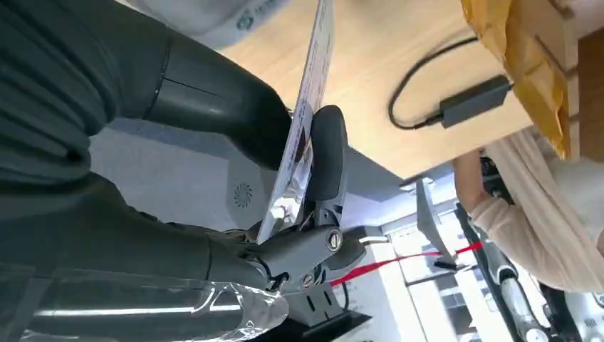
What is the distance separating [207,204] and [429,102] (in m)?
2.380

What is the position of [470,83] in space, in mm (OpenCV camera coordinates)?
(178, -95, 326)

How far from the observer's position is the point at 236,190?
3.735 feet

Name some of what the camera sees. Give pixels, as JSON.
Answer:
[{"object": "card", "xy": [308, 106]}]

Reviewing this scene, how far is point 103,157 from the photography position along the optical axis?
5.089ft

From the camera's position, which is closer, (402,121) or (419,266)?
(402,121)

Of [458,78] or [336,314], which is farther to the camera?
[336,314]

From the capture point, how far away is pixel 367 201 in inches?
146.32

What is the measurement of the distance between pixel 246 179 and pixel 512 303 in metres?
1.368

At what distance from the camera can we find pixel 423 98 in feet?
1.080

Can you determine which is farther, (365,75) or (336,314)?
(336,314)

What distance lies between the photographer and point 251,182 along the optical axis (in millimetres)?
1098

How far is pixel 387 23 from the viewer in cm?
21.6

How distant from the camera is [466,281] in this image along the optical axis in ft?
14.626

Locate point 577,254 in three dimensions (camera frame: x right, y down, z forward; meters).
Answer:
(0.603, 0.180, 0.671)

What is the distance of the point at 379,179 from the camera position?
120.64 inches

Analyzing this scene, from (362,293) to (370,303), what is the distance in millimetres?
187

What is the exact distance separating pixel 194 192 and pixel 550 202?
6.704 ft
